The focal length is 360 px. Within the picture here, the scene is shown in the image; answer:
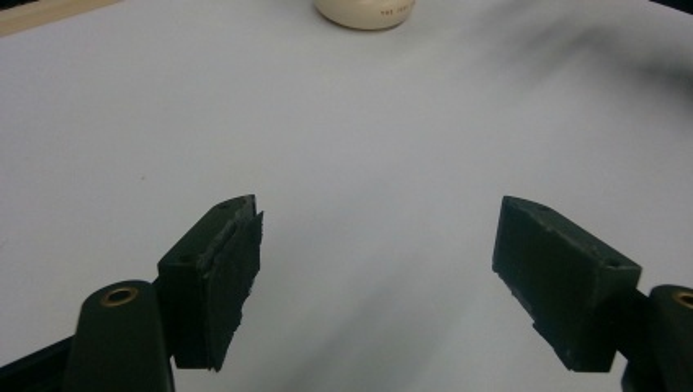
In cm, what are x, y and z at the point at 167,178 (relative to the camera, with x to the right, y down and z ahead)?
(-11.0, -1.1, 21.8)

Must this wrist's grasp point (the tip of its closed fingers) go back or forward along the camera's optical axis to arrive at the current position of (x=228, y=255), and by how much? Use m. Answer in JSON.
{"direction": "back", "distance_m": 0.037}

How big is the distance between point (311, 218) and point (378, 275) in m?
0.05

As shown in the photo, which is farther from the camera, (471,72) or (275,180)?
(471,72)

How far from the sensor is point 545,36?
35.9 centimetres

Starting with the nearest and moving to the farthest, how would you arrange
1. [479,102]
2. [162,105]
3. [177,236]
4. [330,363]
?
1. [330,363]
2. [177,236]
3. [162,105]
4. [479,102]

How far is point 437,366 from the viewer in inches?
6.56

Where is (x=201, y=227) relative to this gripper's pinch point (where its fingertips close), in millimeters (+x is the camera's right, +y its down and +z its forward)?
(-43, 0, -32)

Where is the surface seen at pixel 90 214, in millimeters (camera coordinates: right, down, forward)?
(-144, 11, 198)

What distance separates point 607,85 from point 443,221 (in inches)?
9.15

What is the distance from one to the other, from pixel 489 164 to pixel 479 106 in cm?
6.1

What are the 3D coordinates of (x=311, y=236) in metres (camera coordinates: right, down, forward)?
(-0.020, 0.023, 0.202)

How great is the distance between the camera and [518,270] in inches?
3.50

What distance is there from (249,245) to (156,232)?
134mm

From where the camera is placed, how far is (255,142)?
0.792ft

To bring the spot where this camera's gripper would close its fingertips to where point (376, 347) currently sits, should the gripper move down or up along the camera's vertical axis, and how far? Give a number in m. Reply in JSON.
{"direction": "down", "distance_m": 0.065}

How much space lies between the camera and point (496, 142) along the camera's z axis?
0.855ft

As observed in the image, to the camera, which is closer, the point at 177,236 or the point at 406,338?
the point at 406,338

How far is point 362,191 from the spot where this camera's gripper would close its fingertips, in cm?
11.1

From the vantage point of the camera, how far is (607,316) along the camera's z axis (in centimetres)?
6.9

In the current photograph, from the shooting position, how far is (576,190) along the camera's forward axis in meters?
0.24

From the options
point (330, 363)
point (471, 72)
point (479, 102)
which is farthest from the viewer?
point (471, 72)

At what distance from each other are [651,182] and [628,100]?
0.10 metres

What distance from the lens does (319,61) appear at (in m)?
0.30

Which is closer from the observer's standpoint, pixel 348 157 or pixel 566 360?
pixel 566 360

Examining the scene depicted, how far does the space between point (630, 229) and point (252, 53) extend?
308 mm

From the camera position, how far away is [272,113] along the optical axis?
260mm
